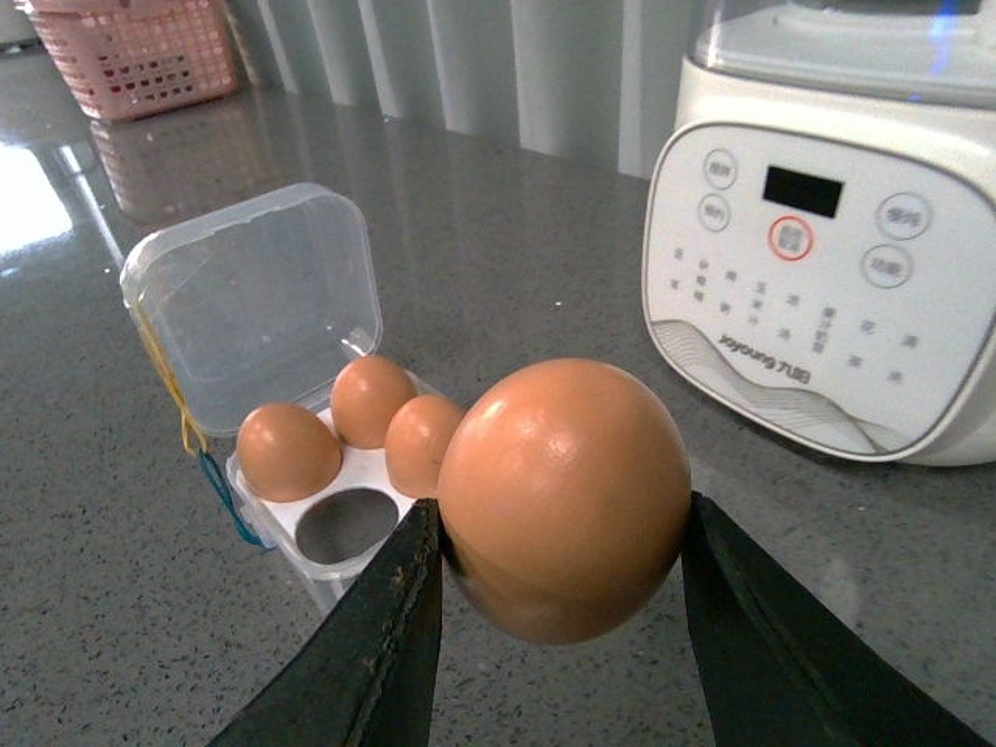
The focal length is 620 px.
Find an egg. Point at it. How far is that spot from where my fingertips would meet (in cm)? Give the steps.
Where the fingertips would meet: at (548, 520), depth ≈ 10.0 cm
Egg: at (565, 475), depth ≈ 8.6 cm
Ahead = object depth - fingertip depth = 8.6 - 10.0 = -1.4 cm
Right of the fingertips ≈ 0.1 cm
Down from the fingertips ≈ -0.9 cm
Total distance = sqrt(ahead^2 + right^2 + down^2) = sqrt((-1.4)^2 + 0.1^2 + (-0.9)^2) = 1.7 cm
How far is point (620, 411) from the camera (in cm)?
9.1
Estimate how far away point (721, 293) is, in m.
0.271
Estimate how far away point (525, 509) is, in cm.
8.6
